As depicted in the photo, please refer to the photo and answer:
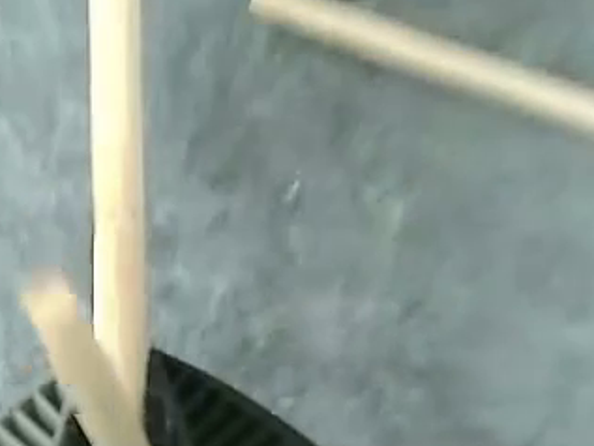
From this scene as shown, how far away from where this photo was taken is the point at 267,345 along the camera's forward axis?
7.71 inches

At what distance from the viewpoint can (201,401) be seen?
11.8cm

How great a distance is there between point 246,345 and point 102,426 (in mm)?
85

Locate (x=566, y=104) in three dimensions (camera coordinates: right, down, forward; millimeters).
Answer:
(57, -25, 193)

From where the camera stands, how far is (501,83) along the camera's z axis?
19.0 centimetres

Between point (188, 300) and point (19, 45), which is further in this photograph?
point (188, 300)

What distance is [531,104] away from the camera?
193mm

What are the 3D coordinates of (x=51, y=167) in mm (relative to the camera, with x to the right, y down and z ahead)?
(-52, -12, 176)

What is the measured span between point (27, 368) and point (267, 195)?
67mm

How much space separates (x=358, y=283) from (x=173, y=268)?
4.2 centimetres

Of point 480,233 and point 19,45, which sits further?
point 480,233

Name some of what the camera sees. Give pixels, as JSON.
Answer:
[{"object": "pale wooden chopstick", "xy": [117, 66]}]

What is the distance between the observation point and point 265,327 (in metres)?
0.19

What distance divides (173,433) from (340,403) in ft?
0.31

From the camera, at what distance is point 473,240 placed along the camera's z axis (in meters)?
0.20

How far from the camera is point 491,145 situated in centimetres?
19.4

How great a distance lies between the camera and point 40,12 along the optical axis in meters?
0.17
